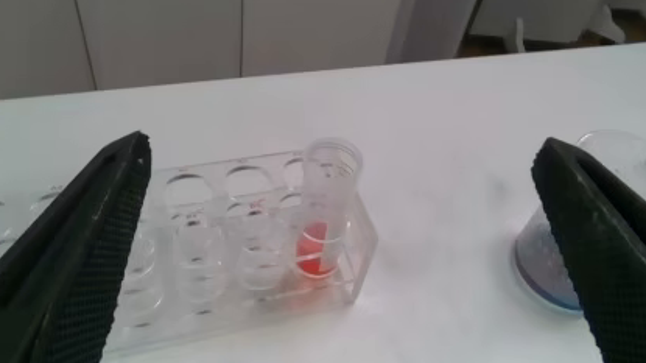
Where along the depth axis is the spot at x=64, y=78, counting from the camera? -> About 4.1 ft
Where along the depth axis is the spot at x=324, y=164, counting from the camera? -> About 0.9 ft
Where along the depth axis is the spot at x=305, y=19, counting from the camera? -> About 4.0 ft
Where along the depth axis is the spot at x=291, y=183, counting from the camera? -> About 1.0 ft
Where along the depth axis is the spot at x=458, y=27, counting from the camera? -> About 4.5 ft
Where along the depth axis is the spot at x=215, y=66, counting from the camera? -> About 4.5 ft
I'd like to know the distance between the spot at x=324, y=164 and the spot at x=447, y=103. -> About 0.9 ft
